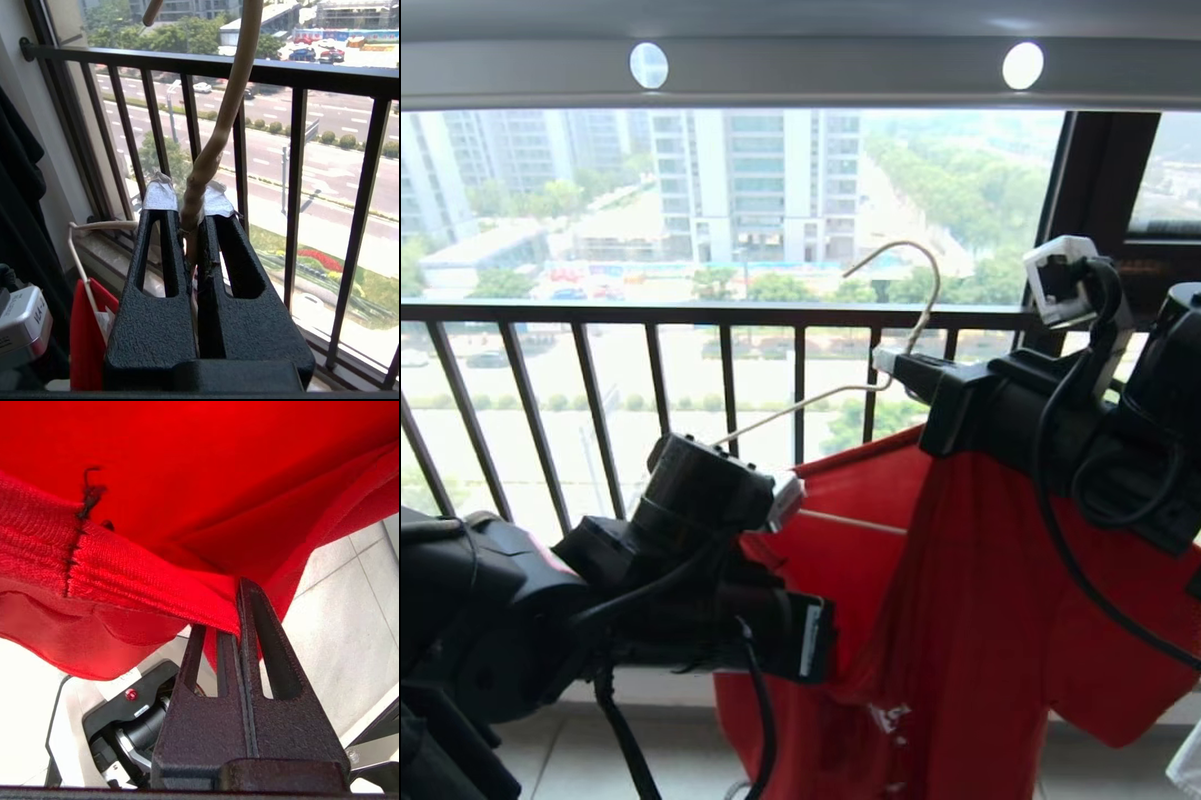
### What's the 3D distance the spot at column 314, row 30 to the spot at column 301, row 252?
19.7 inches.

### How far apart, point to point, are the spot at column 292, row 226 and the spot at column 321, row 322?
13.2 inches.

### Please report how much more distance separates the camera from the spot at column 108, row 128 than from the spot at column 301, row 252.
12.2 inches.

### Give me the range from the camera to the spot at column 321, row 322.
39.7 inches.

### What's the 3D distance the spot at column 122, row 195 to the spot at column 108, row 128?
10.8 inches.

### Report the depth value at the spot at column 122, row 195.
53.8 inches.

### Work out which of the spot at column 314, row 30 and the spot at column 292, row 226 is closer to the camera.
The spot at column 314, row 30.

